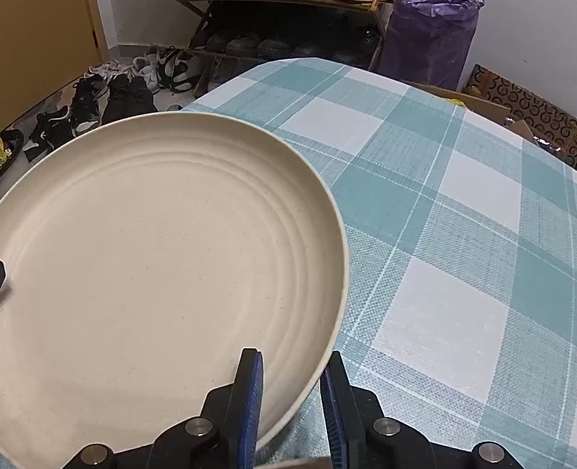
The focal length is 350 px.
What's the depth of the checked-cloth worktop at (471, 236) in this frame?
230 millimetres

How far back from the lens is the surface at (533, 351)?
171 millimetres

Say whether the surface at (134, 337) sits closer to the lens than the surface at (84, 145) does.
yep

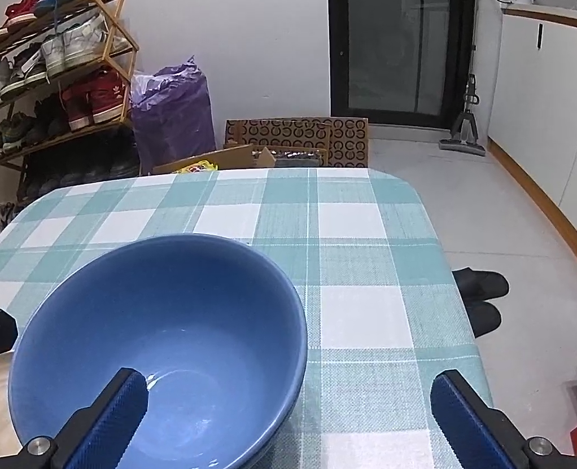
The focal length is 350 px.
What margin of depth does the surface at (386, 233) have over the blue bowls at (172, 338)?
152 millimetres

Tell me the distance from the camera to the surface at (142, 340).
226 millimetres

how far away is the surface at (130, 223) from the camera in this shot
440 millimetres

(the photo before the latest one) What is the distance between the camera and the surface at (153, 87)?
1224 millimetres

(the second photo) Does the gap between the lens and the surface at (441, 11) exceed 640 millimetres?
yep

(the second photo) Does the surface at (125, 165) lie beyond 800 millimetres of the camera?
yep

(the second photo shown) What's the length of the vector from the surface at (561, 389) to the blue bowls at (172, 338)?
906 millimetres

